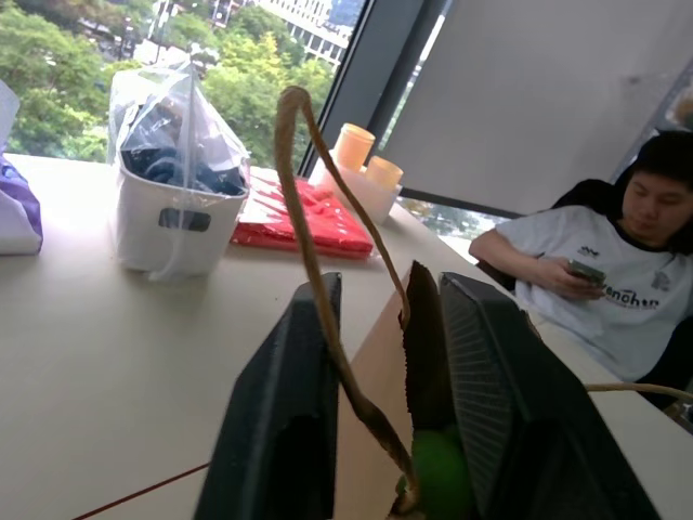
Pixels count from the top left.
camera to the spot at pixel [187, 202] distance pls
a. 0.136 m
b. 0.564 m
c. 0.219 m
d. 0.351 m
d
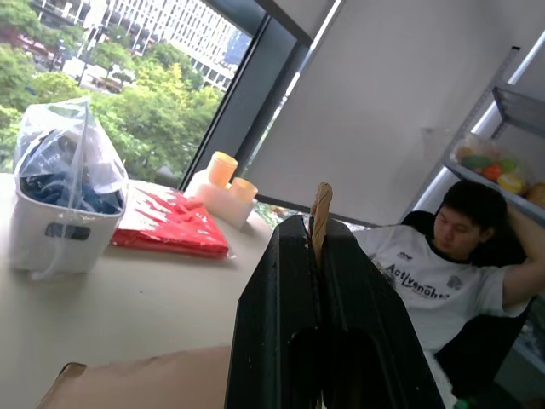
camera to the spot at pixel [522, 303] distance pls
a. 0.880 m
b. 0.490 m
a
